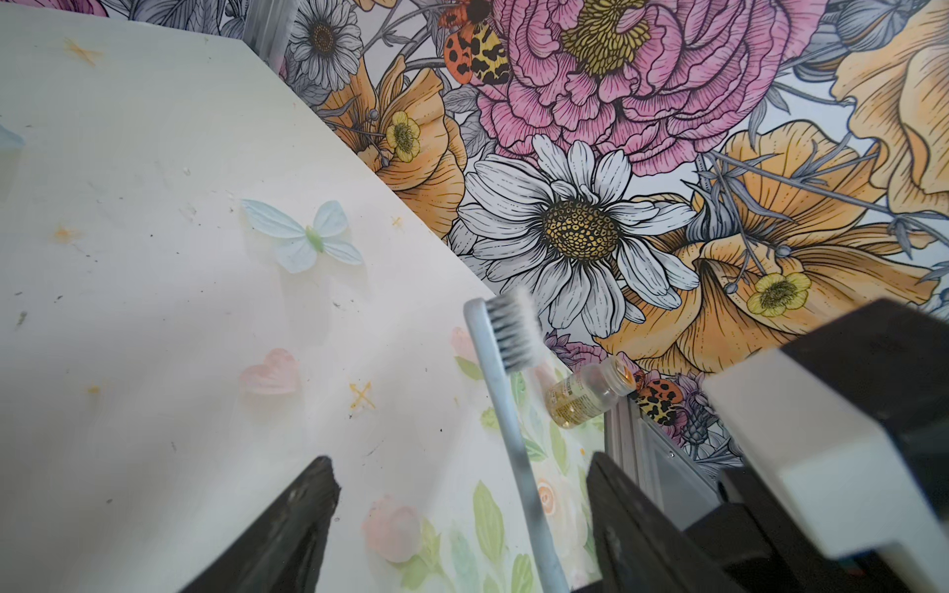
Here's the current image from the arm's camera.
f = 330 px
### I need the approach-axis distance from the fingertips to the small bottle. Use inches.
8.7 inches.

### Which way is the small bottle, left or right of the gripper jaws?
Right.

